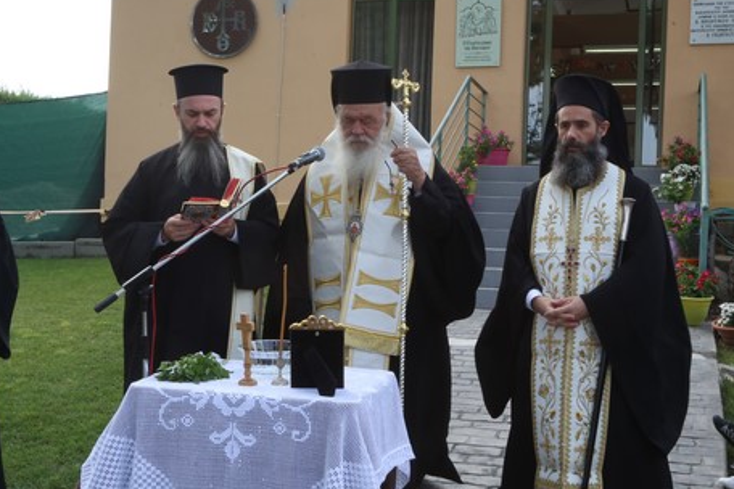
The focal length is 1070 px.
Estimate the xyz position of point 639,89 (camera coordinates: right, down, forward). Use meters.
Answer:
(3.51, -2.00, 14.13)

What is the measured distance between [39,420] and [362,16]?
32.4 ft

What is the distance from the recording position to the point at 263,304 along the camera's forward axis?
5.22 meters

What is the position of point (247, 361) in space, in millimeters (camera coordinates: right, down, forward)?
(-437, 426, 3896)

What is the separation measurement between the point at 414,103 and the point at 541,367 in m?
11.4

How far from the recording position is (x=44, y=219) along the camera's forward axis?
15.9 meters

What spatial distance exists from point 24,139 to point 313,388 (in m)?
13.1

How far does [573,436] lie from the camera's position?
446 cm

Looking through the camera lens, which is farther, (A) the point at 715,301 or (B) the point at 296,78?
(B) the point at 296,78

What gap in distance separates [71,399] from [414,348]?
3587mm

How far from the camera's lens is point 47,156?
1598cm

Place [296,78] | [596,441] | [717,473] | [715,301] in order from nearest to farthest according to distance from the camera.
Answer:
[596,441], [717,473], [715,301], [296,78]

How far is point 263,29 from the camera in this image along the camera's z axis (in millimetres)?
15309

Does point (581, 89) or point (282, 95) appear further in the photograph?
point (282, 95)

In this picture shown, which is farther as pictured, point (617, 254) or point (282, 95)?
point (282, 95)

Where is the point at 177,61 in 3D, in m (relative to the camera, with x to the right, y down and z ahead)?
(-2.78, -2.68, 15.73)

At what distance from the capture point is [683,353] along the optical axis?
456cm

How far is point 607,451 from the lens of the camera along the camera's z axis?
4.46 metres

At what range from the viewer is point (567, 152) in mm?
4587

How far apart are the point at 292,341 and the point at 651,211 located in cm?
170

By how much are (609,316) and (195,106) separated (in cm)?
208

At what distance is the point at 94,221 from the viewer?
16.6m

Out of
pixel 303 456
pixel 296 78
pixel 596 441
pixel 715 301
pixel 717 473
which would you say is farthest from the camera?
pixel 296 78
